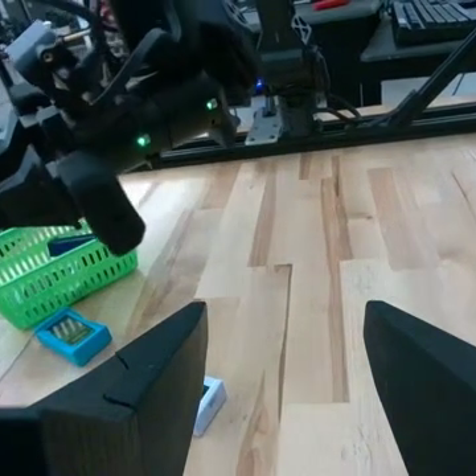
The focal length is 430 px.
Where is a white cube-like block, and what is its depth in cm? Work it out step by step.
Pixel: (212, 402)
Edges: (207, 427), (216, 380)
Size in pixels = √((216 − 207)² + (427 − 380)²) = 48 px
Actual size ≈ 2.9 cm
Distance from the camera = focal length × actual size ÷ size in pixels = 430 × 2.9 ÷ 48 = 26.0 cm
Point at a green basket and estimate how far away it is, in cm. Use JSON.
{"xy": [29, 283], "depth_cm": 37.1}
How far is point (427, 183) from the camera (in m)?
0.48
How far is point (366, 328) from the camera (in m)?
0.10
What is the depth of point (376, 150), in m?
0.58
